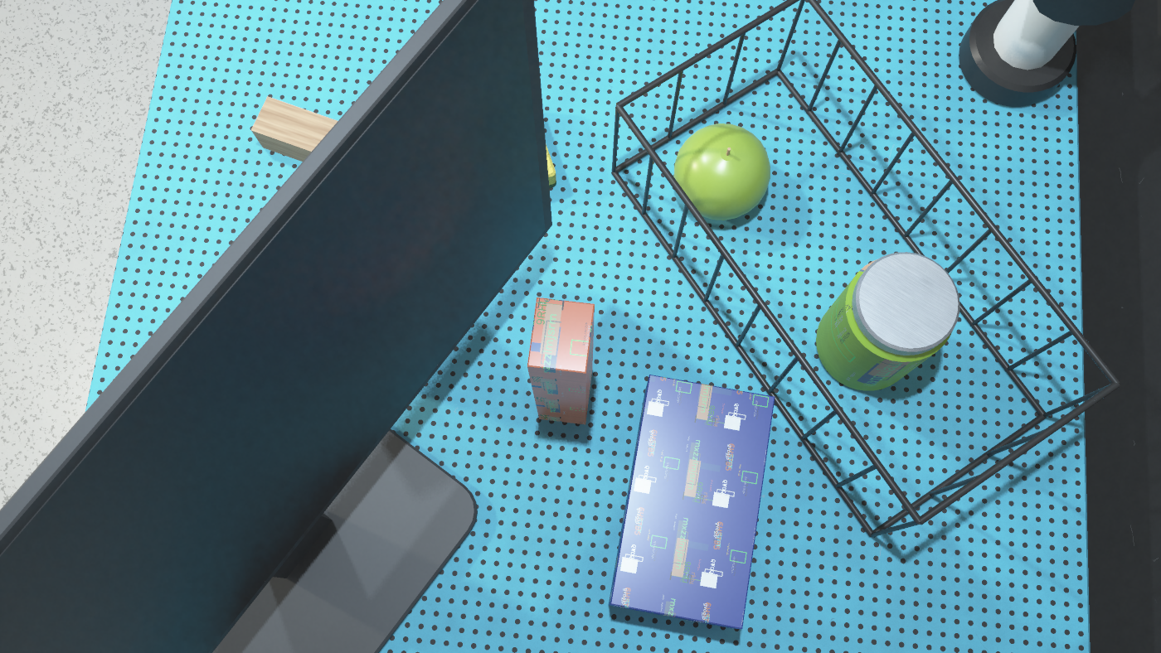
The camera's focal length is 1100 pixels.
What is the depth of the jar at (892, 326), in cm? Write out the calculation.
True size: about 7.5 cm
Edge pixels: (849, 283), (924, 359)
Apparent size = sqrt((924 - 849)^2 + (359 - 283)^2) = 107 px
Depth = focal length * true size / apparent size = 1100 * 7.5 / 107 = 77.1 cm
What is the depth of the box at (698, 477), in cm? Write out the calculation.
True size: about 17.0 cm
Edge pixels: (675, 617), (714, 386)
Apparent size = sqrt((714 - 675)^2 + (617 - 386)^2) = 234 px
Depth = focal length * true size / apparent size = 1100 * 17.0 / 234 = 79.9 cm
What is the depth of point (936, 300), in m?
0.77
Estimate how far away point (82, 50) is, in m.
1.85
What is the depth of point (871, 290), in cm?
77.6
